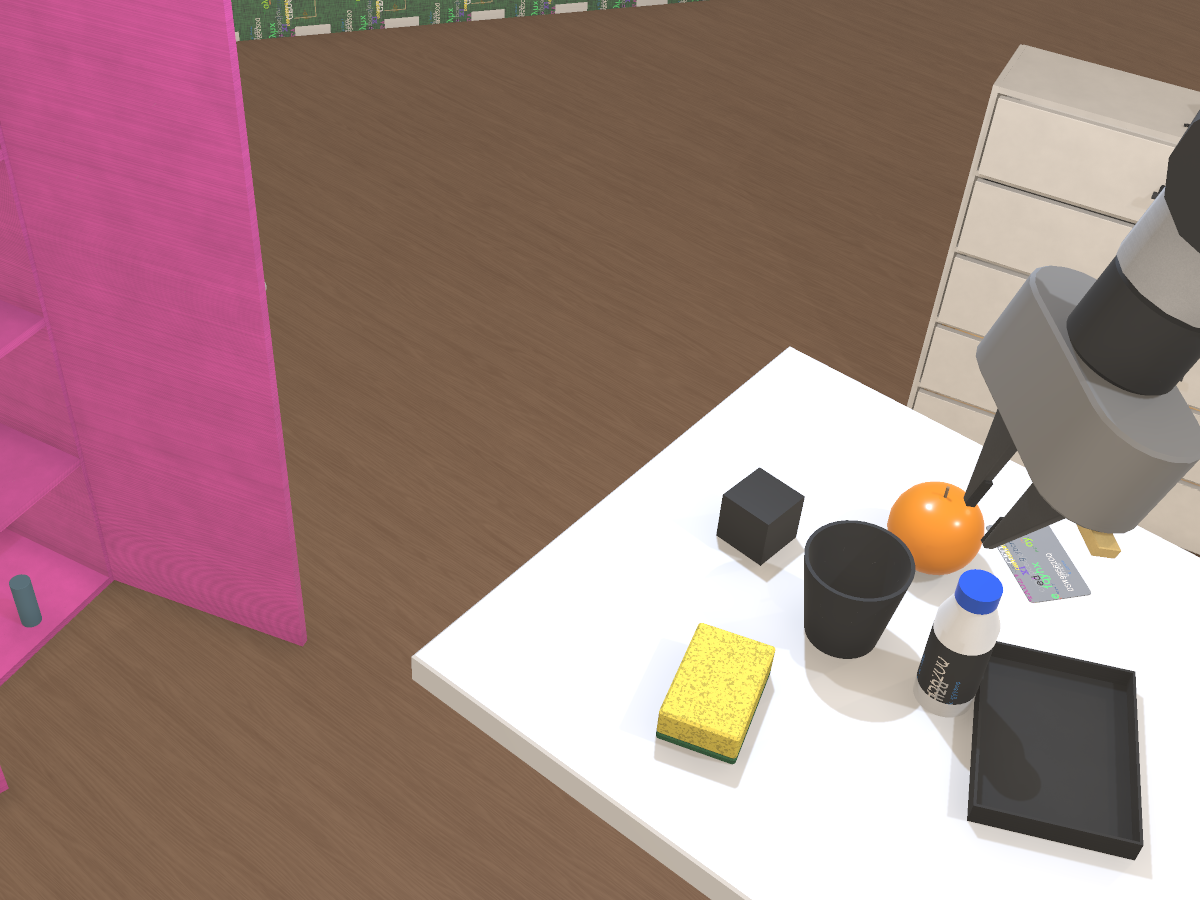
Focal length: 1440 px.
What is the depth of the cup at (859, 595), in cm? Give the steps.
True size ~ 10.0 cm
Edge pixels: (859, 521), (859, 656)
Apparent size = 656 - 521 = 135 px
Depth = focal length * true size / apparent size = 1440 * 10.0 / 135 = 106.7 cm
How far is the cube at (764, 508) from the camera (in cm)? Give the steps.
True size ~ 6.4 cm
Edge pixels: (737, 548), (782, 482)
Apparent size = sqrt((782 - 737)**2 + (548 - 482)**2) = 80 px
Depth = focal length * true size / apparent size = 1440 * 6.4 / 80 = 115.2 cm
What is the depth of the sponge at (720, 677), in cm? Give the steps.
True size ~ 9.4 cm
Edge pixels: (692, 750), (737, 634)
Apparent size = sqrt((737 - 692)**2 + (750 - 634)**2) = 124 px
Depth = focal length * true size / apparent size = 1440 * 9.4 / 124 = 109.2 cm
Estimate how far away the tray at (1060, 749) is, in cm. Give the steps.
True size ~ 11.9 cm
Edge pixels: (972, 730), (1139, 766)
Apparent size = sqrt((1139 - 972)**2 + (766 - 730)**2) = 171 px
Depth = focal length * true size / apparent size = 1440 * 11.9 / 171 = 100.2 cm
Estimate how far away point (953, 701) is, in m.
1.03
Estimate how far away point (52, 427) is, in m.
2.07
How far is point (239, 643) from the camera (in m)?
2.19
